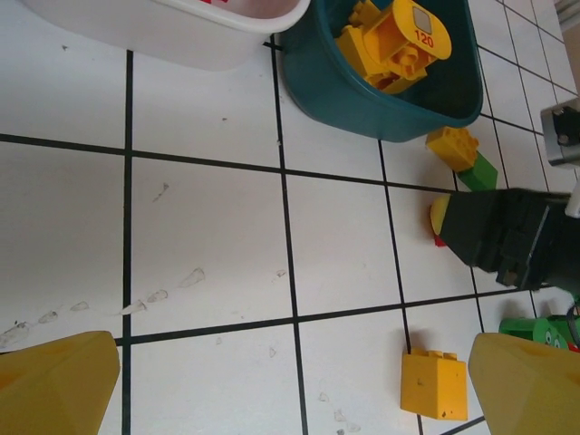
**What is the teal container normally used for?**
It is used for holding or storing small items.

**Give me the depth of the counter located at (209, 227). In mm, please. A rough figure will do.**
213

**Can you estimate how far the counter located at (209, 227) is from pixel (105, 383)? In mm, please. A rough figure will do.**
129

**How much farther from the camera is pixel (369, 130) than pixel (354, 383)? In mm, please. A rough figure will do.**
38

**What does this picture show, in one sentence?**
It shows a gripper's view of a white tiled surface with colourful toy bricks and two plastic containers on it.

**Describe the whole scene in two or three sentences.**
A white tiled surface with dark grout lines holds a teal container with yellow toy bricks inside and a pale container beside it. Several loose toy bricks in orange, yellow and green lie on the right side of the surface. A dark mechanical device reaches in from the right edge, and two yellowish gripper fingers show at the lower corners.

